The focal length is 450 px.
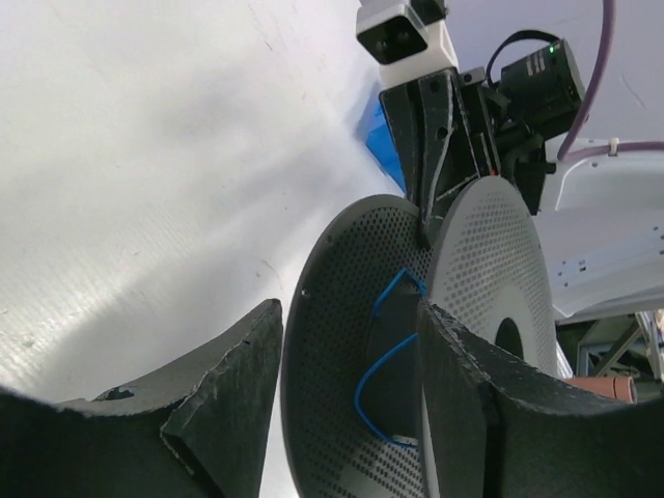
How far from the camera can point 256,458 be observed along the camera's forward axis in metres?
0.11

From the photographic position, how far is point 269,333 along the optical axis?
12.2 centimetres

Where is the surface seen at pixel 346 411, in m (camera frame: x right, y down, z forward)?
(0.007, 0.075, 0.207)

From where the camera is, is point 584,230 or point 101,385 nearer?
point 101,385

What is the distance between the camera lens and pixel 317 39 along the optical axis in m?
0.62

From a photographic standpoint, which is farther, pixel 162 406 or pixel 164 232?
pixel 164 232

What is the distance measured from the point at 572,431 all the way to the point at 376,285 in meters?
0.19

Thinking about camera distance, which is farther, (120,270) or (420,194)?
(120,270)

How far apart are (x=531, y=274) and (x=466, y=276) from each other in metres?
0.09

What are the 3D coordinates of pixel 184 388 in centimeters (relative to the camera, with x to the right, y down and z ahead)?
(-2.4, 2.3, 7.6)

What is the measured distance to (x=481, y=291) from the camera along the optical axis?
0.655 ft

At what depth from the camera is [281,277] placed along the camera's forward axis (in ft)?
1.46

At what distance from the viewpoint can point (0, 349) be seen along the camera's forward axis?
26.5cm

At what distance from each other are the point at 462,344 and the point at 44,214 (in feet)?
0.99

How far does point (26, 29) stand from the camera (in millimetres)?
327

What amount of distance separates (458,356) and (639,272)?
0.51 m

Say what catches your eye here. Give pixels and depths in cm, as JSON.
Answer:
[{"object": "large spool", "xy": [493, 259], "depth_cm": 21.1}]

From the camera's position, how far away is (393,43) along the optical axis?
323 millimetres
